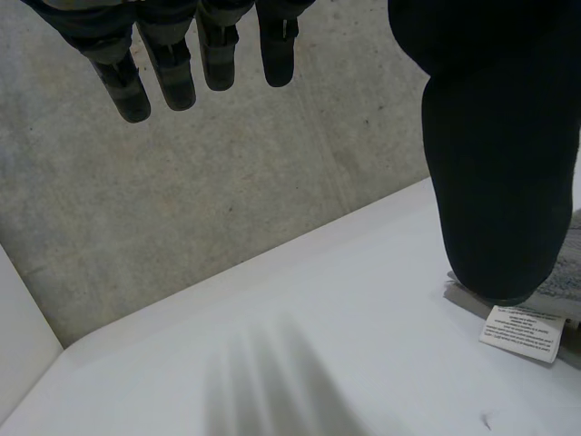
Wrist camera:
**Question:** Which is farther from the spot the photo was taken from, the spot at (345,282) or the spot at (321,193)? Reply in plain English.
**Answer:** Checking the spot at (345,282) against the spot at (321,193), the farther from the camera turns out to be the spot at (321,193).

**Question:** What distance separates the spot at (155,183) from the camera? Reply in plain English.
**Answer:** From where the picture was taken, the spot at (155,183) is about 618 millimetres away.

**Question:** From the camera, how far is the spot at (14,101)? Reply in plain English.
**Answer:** The spot at (14,101) lies at roughly 558 millimetres from the camera.

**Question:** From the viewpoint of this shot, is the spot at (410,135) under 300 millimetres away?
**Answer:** no

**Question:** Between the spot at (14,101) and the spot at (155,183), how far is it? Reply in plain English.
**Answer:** The spot at (155,183) and the spot at (14,101) sit about 243 millimetres from each other.

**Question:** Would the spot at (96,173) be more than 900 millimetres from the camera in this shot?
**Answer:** no

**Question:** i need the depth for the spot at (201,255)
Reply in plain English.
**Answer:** The camera is separated from the spot at (201,255) by 651 millimetres.

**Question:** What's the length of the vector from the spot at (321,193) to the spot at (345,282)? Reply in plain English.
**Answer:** The real-world distance between the spot at (321,193) and the spot at (345,282) is approximately 283 millimetres.

